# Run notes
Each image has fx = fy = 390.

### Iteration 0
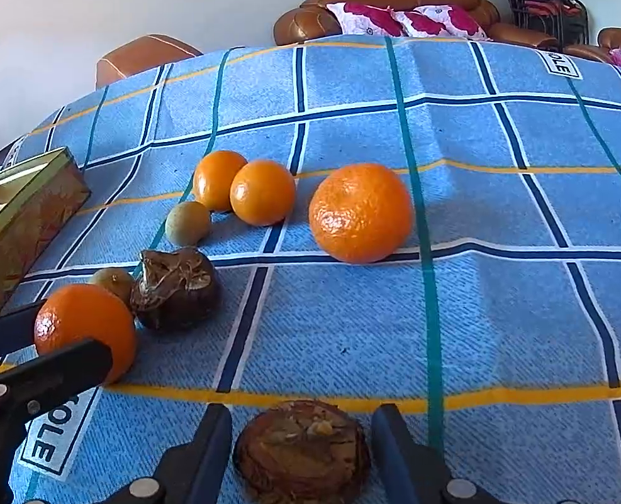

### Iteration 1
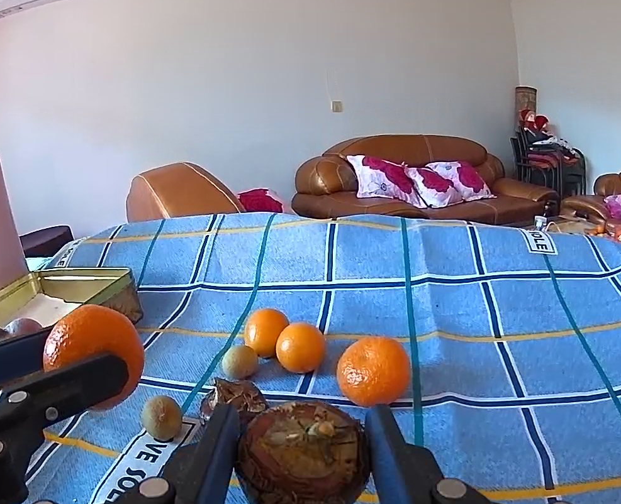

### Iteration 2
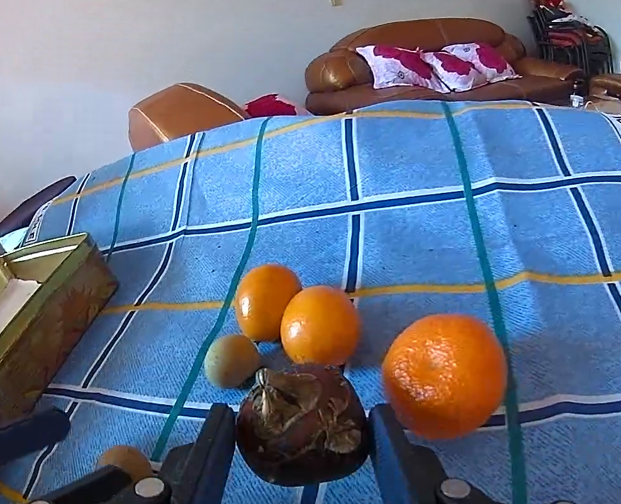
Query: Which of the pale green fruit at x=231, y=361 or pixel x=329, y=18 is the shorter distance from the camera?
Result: the pale green fruit at x=231, y=361
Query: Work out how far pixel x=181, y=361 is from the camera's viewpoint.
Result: about 0.202 metres
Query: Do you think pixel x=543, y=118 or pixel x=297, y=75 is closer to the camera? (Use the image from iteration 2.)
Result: pixel x=543, y=118
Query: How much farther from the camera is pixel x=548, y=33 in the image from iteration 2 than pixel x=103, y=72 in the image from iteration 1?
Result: 0.625 metres
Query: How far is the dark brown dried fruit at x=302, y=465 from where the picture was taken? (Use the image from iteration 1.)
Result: about 0.093 metres
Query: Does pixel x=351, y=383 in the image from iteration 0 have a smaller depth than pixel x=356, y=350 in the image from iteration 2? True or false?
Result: true
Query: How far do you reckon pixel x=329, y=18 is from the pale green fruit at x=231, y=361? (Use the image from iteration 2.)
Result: about 2.865 metres
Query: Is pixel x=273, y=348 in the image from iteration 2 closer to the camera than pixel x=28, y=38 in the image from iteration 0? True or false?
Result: true
